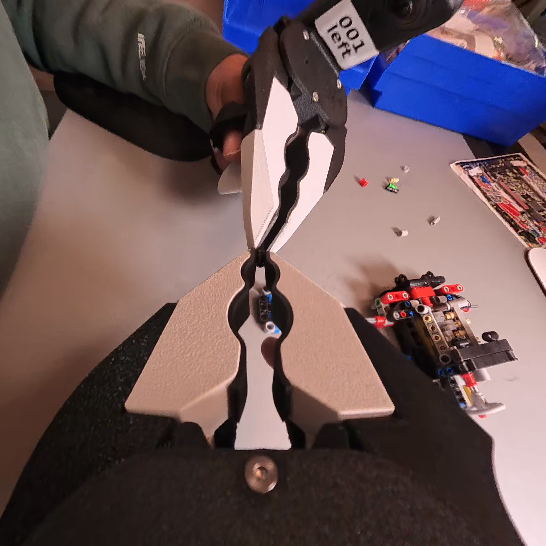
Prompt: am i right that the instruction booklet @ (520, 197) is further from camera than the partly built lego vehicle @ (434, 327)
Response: yes

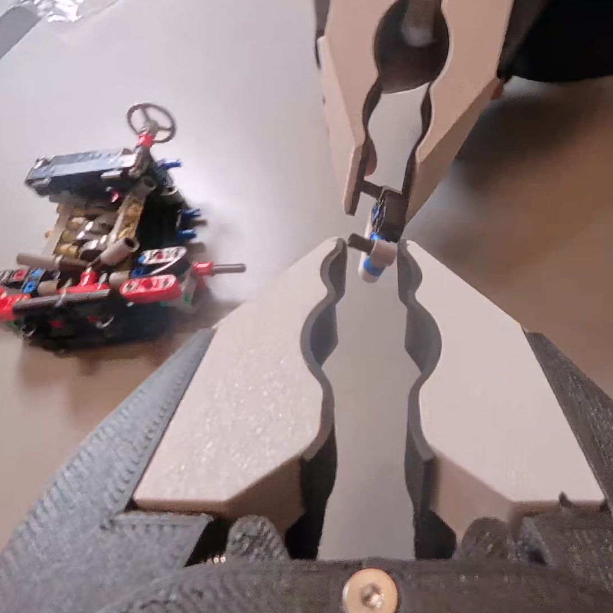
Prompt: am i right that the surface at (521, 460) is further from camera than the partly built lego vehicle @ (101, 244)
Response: no

